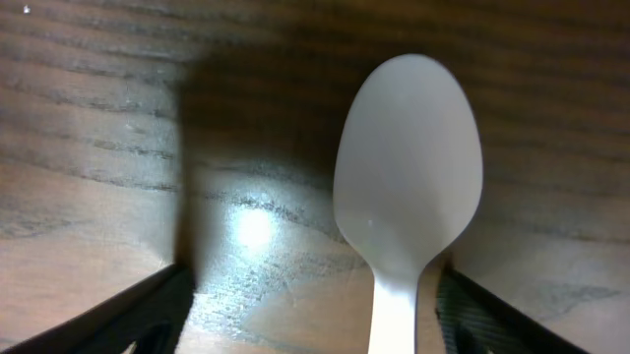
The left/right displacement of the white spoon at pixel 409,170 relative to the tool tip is 2 centimetres to the right.
